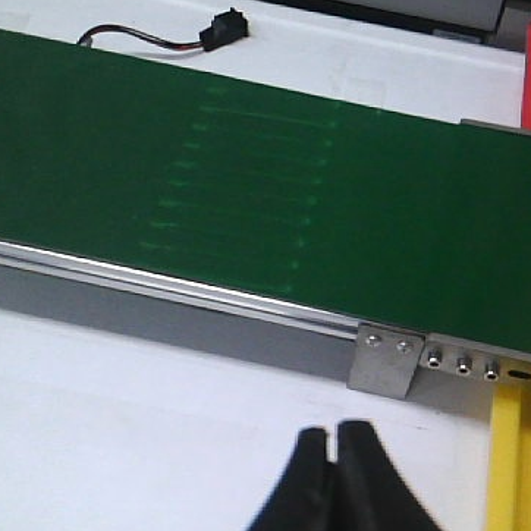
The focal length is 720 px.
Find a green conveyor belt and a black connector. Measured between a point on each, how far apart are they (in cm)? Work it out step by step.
Green conveyor belt: pixel (365, 213), depth: about 38.9 cm
Black connector: pixel (228, 28), depth: about 55.5 cm
Difference across the image: about 18.5 cm
Depth difference = 55.5 - 38.9 = 16.6 cm
Straight-line distance = sqrt(difference across the image^2 + depth difference^2) = sqrt(18.5^2 + 16.6^2) = 24.9 cm
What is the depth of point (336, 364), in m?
0.414
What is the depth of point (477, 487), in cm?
38.1
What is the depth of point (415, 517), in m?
0.084
